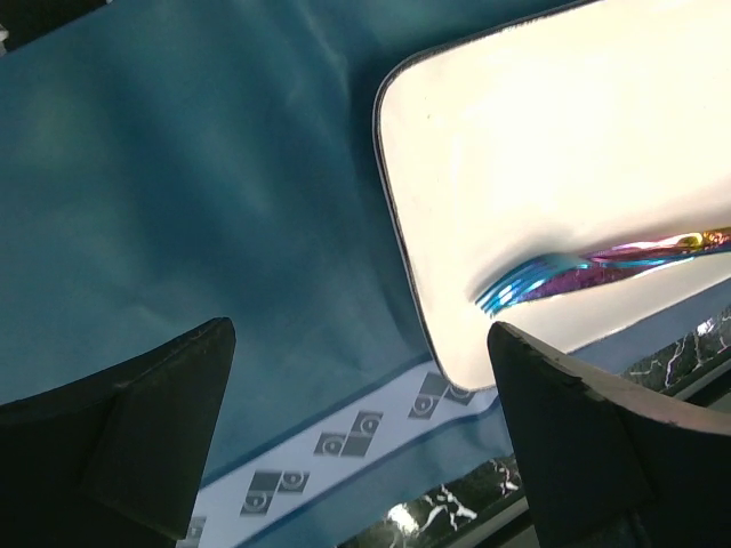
(1) does the spot at (712, 417) sit closer to the lens than the spot at (23, 246) does
1: No
2: Yes
Solution: 2
(2) does the spot at (570, 379) sit closer to the lens than the spot at (675, 362) does
1: Yes
2: No
Solution: 1
(3) does the spot at (175, 209) sit closer to the lens than the spot at (651, 240) does
1: Yes
2: No
Solution: 1
